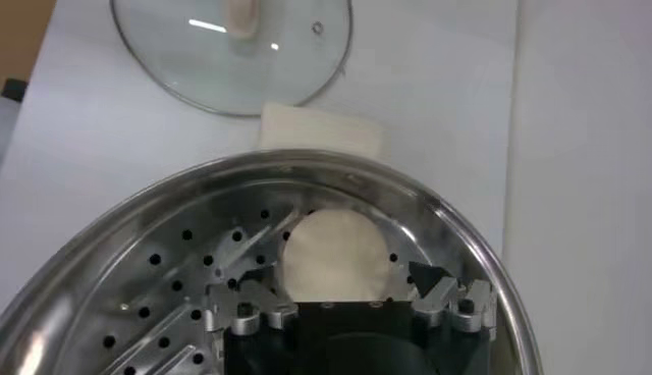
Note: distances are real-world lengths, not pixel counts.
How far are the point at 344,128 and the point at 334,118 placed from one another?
0.059 ft

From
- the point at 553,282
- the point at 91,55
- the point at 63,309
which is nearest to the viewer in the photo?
the point at 63,309

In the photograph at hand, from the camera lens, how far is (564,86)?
51.9 cm

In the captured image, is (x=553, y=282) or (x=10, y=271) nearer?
(x=10, y=271)

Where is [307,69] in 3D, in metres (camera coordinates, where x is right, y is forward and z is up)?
(-0.027, 0.423, 0.156)

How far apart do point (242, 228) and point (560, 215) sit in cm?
46.3

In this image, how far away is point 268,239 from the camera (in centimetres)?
25.5

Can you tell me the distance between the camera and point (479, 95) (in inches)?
19.21

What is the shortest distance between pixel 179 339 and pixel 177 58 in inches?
11.99

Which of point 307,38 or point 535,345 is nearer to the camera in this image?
point 535,345

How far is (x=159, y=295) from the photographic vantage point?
0.805 ft

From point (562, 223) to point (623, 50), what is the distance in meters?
0.336

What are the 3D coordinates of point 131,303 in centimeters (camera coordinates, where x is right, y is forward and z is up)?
(-12.6, 21.3, -7.0)

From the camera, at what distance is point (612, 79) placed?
54.5 centimetres

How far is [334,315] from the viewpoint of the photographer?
0.518 feet

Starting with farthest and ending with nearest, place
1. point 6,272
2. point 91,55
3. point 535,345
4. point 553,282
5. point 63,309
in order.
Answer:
1. point 553,282
2. point 91,55
3. point 6,272
4. point 535,345
5. point 63,309

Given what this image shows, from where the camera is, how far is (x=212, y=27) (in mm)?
399

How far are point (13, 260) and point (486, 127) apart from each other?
1.905 ft

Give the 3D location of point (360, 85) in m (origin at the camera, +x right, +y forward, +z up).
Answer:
(0.041, 0.440, 0.143)

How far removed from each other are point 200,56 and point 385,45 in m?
0.243

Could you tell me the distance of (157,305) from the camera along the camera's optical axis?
0.806 ft

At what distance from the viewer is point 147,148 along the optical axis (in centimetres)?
36.7
